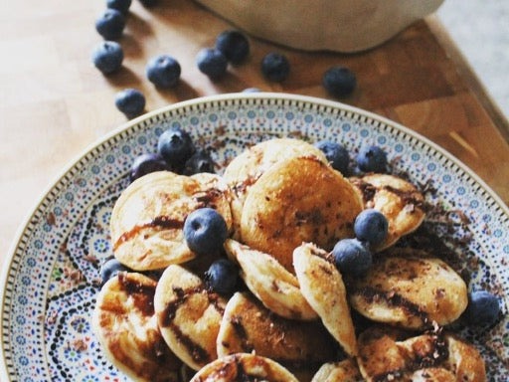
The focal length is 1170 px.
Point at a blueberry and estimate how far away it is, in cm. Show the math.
Pixel: (205, 231)
Endpoints: (202, 208), (208, 254)
Span in the image = sqrt((208 - 202)^2 + (254 - 208)^2) = 46 px
True span ≈ 1.6 cm
Distance from the camera = focal length * true span / span in the image = 1170 * 1.6 / 46 = 40.7 cm
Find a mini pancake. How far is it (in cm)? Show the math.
Pixel: (298, 208)
Endpoints: (241, 229), (353, 189)
Span in the image = sqrt((353 - 241)^2 + (229 - 189)^2) = 119 px
True span ≈ 4.2 cm
Distance from the camera = focal length * true span / span in the image = 1170 * 4.2 / 119 = 41.3 cm
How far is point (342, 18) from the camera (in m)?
0.504
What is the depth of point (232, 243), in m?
0.401
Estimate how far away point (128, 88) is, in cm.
50.8
